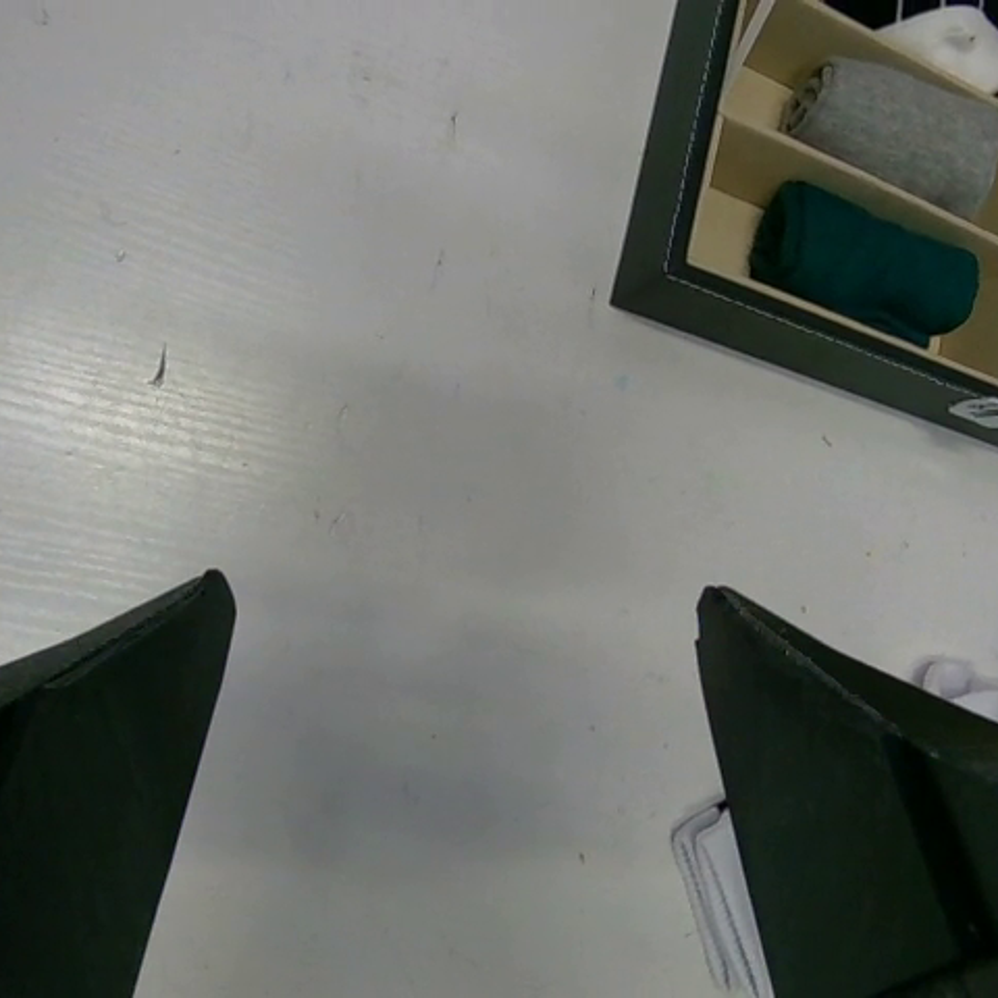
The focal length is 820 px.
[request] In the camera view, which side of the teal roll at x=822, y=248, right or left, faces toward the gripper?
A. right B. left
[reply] B. left
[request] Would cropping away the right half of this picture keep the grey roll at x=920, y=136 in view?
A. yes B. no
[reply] B. no
